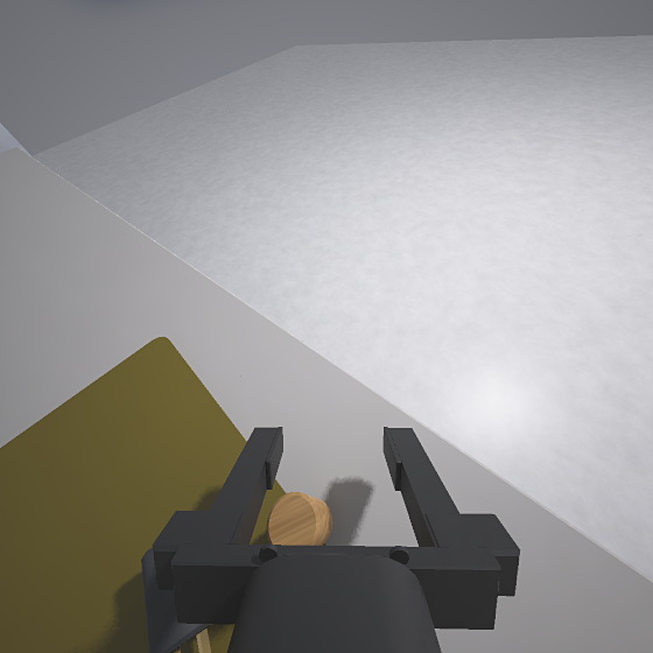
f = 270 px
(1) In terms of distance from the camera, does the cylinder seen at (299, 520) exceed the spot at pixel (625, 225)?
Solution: no
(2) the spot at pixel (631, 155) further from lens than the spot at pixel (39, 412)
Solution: yes
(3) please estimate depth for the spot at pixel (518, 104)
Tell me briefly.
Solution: Looks like 189.6 cm.
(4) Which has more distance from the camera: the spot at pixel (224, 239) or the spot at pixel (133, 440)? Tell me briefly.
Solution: I'd go with the spot at pixel (224, 239).
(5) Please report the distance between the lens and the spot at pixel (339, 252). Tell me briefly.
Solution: Estimated at 123.7 cm.
